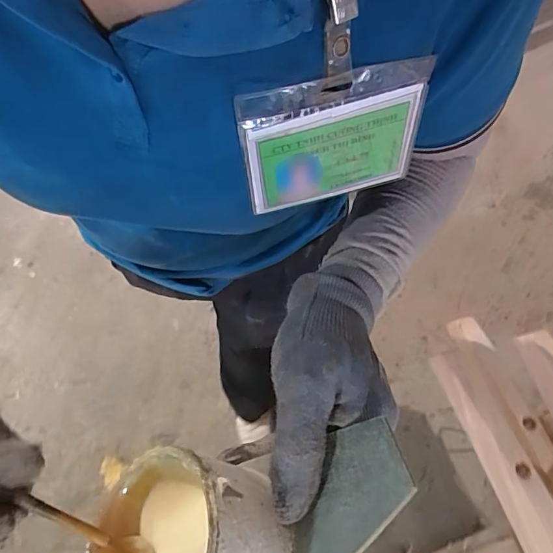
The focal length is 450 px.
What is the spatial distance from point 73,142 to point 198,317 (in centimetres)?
109.9

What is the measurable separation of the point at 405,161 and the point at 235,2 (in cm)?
14.2

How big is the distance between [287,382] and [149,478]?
83 mm

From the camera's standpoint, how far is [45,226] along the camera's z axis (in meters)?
1.397

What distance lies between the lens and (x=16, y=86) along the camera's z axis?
8.96 inches

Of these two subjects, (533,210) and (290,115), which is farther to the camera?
(533,210)

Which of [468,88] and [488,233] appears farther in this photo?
[488,233]

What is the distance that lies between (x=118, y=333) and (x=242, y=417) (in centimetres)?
45.6

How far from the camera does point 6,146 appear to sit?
245 millimetres

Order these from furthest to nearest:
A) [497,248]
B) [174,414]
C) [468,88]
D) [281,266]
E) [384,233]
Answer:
[497,248], [174,414], [281,266], [384,233], [468,88]

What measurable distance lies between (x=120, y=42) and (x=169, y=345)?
3.865 feet

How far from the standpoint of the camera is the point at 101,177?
0.256 meters

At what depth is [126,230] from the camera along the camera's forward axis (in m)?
0.370

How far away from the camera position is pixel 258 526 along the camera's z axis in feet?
0.615

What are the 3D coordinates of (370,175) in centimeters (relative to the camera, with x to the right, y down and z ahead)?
(5.8, -6.2, 27.7)

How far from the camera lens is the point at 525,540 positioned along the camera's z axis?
0.508 meters

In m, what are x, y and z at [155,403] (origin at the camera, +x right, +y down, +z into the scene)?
(-0.345, 0.361, 1.277)

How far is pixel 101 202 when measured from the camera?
0.265m

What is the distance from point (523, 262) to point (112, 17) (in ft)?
4.762

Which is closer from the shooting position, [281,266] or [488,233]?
[281,266]

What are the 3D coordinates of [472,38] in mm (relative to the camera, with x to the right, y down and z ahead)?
(95, -116, 217)

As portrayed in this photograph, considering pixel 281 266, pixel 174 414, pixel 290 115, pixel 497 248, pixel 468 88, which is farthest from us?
pixel 497 248

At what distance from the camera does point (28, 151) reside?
246mm
